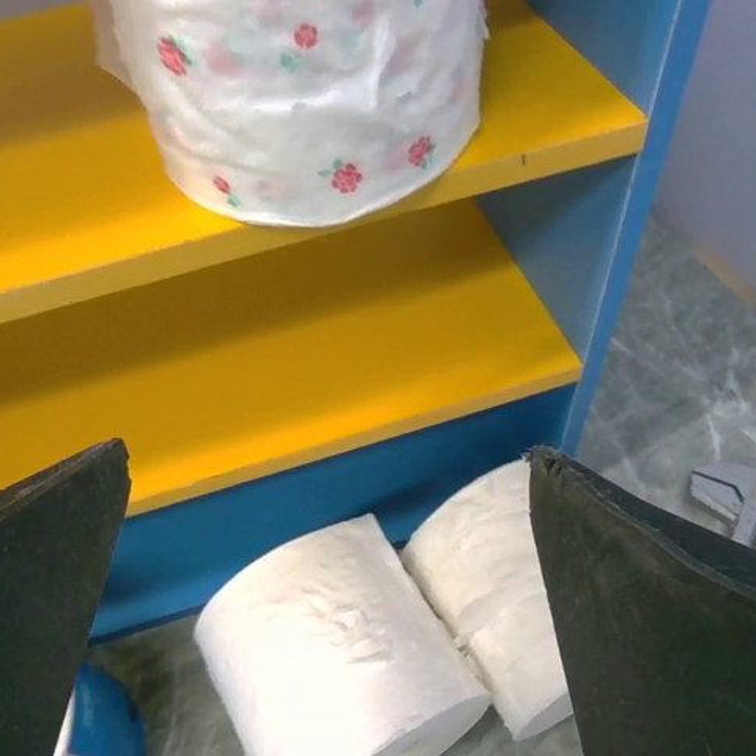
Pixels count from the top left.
how far left or right do the fingers have to go to be in line with the wrapped flowered roll at (292, 95) left by 0.4 in
Can you tell how far the wrapped flowered roll at (292, 95) is from the camera? about 7.1 in
Can you tell me the distance from the gripper's fingers to the wrench at (748, 512)? about 14.4 in
